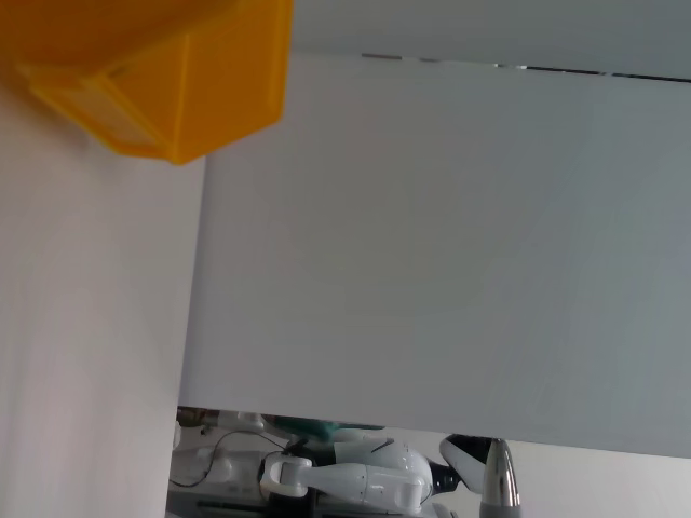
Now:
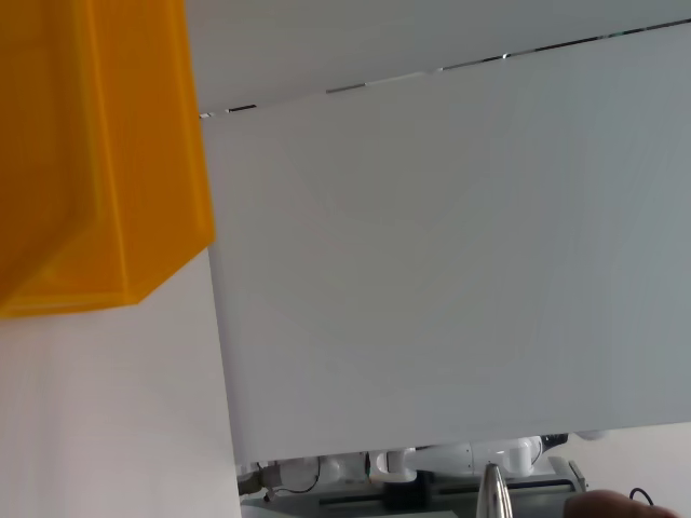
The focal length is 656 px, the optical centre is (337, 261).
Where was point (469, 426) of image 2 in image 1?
[425, 413]
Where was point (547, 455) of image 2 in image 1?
[433, 501]
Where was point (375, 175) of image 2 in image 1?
[390, 147]
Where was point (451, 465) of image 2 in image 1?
[344, 488]
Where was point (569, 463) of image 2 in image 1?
[451, 512]
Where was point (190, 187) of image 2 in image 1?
[268, 58]
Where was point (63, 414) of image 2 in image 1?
[64, 262]
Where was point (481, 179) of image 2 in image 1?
[491, 176]
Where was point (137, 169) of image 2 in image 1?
[216, 26]
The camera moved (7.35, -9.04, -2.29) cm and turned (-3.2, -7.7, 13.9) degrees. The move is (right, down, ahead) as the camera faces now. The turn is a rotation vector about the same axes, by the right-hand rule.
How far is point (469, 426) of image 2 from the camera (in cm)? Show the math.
Same point in image 1: (425, 413)
Lens distortion: small
Without the rotation = (425, 413) rotated by (3.2, 7.7, -13.9) degrees = (545, 342)
Disparity in y = 342 - 426 = -84 px
Pixels from centre = 342 - 261 = 81 px
Depth = (focal length * move down - pixels from centre * move ahead) / disparity = (656 * (-9.04) - 81 * (-2.29)) / (-84) = (-5930.24 - (-185.49)) / (-84) = -5744.75 / (-84) = 68.4 cm
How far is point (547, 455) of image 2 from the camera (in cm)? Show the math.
Same point in image 1: (433, 501)
Lens distortion: small
Without the rotation = (433, 501) rotated by (3.2, 7.7, -13.9) degrees = (574, 427)
Disparity in y = 427 - 455 = -28 px
Pixels from centre = 427 - 261 = 166 px
Depth = (focal length * move down - pixels from centre * move ahead) / disparity = (656 * (-9.04) - 166 * (-2.29)) / (-28) = (-5930.24 - (-380.14)) / (-28) = -5550.1 / (-28) = 198.2 cm
